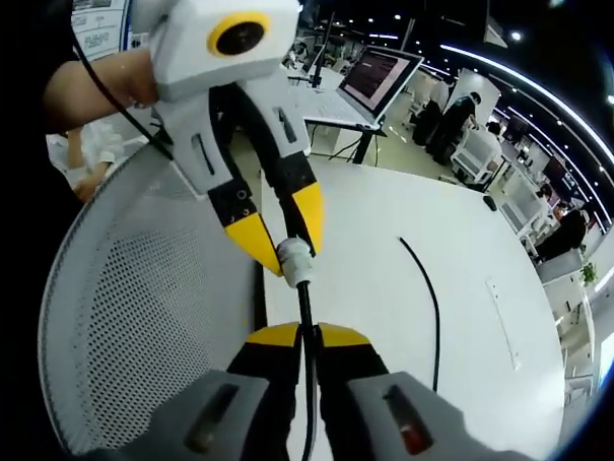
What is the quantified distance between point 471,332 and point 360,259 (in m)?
0.31

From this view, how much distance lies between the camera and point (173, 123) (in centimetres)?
7.9

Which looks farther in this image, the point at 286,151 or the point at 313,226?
the point at 313,226

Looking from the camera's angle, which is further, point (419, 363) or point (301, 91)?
point (301, 91)

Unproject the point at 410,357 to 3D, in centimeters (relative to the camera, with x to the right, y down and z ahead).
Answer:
(16.8, 20.9, 27.6)

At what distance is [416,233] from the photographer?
480 mm

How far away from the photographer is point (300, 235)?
0.471 ft

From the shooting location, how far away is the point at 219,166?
0.10 metres

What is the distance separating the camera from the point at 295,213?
0.14 m

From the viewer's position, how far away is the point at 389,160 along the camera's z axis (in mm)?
2431

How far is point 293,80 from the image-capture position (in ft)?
3.37

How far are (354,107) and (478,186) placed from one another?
2.62 m

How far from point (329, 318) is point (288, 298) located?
0.225ft

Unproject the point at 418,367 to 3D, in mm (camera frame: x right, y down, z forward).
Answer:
(182, 226, 265)

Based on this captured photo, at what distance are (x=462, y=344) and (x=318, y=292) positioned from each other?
0.32 m

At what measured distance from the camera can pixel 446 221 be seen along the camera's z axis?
55.2 cm

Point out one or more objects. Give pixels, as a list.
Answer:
- cable (305,324)

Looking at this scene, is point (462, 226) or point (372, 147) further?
point (372, 147)
